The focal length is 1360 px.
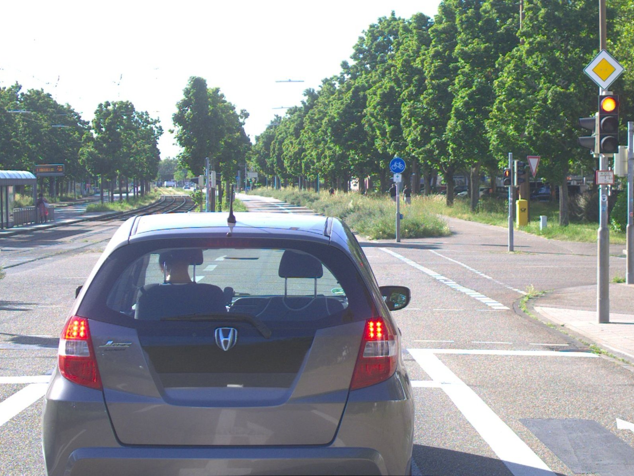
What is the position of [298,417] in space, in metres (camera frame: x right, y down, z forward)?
(-0.08, 0.75, 5.71)

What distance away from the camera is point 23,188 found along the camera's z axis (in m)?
71.3

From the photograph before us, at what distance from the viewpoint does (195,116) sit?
5671cm

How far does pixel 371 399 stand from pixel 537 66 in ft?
172

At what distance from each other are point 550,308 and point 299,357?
16.8 m

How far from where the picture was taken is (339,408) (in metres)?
5.73

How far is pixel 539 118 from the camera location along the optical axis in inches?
2180

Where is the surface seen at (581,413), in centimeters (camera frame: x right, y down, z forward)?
(209, 137, 1073)

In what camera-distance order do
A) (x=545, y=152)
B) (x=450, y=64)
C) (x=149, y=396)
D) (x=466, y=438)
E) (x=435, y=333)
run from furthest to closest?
1. (x=450, y=64)
2. (x=545, y=152)
3. (x=435, y=333)
4. (x=466, y=438)
5. (x=149, y=396)

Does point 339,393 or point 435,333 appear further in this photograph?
point 435,333

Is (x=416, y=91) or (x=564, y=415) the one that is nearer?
(x=564, y=415)

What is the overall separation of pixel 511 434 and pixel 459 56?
68.7m

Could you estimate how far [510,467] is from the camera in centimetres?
835

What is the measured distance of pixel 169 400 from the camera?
18.9 ft

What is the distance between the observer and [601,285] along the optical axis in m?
28.5

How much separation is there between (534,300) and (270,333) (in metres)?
17.0

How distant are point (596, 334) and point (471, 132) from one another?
48.9 metres

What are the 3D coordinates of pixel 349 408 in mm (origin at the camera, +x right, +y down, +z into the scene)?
(136, 712, 5712)

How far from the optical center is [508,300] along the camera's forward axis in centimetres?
2418

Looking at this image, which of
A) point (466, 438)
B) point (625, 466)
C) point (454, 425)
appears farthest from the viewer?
point (454, 425)

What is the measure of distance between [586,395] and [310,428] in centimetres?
666

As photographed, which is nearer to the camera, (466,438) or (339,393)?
(339,393)

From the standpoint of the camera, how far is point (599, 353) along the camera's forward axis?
52.5 feet
